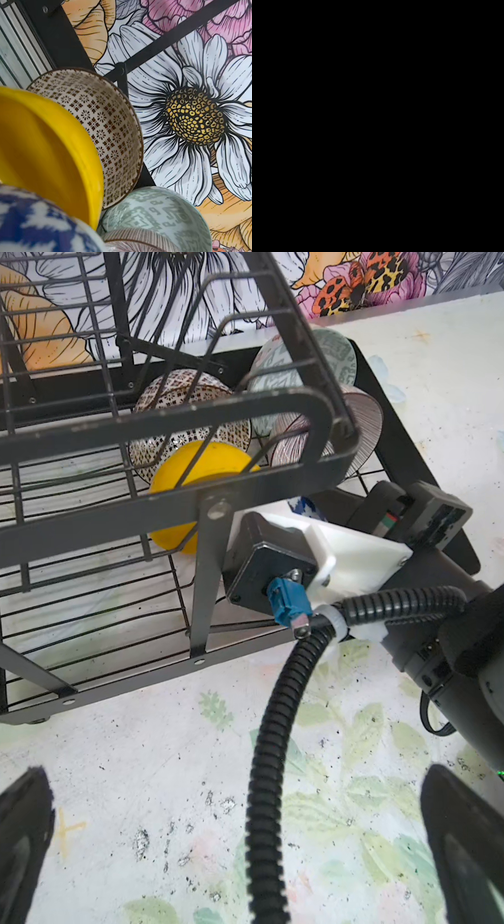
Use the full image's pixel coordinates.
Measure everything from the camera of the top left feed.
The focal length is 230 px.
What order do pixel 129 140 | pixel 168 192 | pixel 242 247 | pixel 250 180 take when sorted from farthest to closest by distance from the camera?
pixel 242 247 → pixel 250 180 → pixel 168 192 → pixel 129 140

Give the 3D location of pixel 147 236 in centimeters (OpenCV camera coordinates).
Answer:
(1.6, 7.9, 16.6)

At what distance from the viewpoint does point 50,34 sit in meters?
0.281

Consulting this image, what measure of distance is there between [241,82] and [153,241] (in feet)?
0.900

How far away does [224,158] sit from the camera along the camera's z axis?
0.389m

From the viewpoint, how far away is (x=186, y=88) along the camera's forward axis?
374 millimetres

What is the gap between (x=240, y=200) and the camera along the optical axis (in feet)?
1.325

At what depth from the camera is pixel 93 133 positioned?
17.7 cm

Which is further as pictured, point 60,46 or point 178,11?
point 178,11

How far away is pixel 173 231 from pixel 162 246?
12.7 centimetres

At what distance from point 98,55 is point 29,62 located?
0.147 m

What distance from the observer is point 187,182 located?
424 mm

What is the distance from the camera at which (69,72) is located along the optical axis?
178 millimetres

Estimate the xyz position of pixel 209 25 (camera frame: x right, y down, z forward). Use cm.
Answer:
(11.3, -12.6, 34.2)

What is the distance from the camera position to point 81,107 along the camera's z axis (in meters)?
0.180

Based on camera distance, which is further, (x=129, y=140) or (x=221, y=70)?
(x=221, y=70)

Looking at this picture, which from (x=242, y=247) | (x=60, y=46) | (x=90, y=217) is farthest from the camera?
(x=242, y=247)

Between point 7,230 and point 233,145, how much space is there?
1.266 feet

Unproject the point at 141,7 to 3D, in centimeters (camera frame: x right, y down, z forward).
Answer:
(2.1, -15.7, 35.9)

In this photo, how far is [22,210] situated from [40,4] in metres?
0.271

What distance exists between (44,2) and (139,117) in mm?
214

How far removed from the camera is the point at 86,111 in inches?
7.09

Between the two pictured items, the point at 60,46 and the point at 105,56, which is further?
the point at 105,56
